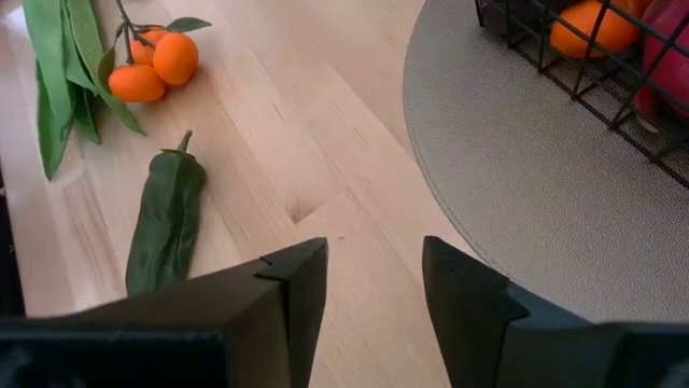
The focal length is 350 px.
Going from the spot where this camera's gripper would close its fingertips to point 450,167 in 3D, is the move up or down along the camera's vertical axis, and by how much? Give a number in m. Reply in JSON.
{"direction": "up", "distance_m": 0.037}

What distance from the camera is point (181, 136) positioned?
0.314m

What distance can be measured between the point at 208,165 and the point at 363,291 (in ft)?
0.547

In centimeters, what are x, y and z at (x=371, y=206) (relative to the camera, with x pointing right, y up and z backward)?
(1.9, -0.8, -24.7)

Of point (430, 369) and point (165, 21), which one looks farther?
point (165, 21)

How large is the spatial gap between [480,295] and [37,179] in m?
0.428

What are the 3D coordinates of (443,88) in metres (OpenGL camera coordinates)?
(0.073, 0.079, -0.261)

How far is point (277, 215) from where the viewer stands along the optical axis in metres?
0.264

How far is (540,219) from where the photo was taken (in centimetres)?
21.5

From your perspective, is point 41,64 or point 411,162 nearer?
point 411,162

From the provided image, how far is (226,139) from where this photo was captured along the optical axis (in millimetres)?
299

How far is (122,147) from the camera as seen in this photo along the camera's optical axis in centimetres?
32.8

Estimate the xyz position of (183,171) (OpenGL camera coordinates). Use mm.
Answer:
(-123, 18, -270)

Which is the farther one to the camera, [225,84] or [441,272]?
[225,84]

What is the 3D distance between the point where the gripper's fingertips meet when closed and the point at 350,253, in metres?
0.133

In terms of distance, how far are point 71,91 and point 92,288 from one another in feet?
0.577

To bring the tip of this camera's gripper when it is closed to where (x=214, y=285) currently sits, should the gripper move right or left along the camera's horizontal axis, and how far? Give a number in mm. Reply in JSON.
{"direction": "left", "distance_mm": 32}

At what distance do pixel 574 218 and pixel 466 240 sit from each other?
0.210 ft

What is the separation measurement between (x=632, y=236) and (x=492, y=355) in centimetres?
18.6

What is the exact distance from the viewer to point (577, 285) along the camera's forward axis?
0.654ft

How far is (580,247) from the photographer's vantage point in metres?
0.205

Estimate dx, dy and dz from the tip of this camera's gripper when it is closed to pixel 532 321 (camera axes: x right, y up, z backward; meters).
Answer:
(0.023, -0.004, 0.046)

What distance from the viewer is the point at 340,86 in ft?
0.938

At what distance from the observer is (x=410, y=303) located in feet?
0.723

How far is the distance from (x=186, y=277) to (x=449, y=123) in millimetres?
225

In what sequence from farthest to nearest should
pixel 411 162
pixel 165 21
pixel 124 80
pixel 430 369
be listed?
pixel 165 21
pixel 124 80
pixel 411 162
pixel 430 369

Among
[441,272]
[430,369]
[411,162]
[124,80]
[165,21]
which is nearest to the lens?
[441,272]
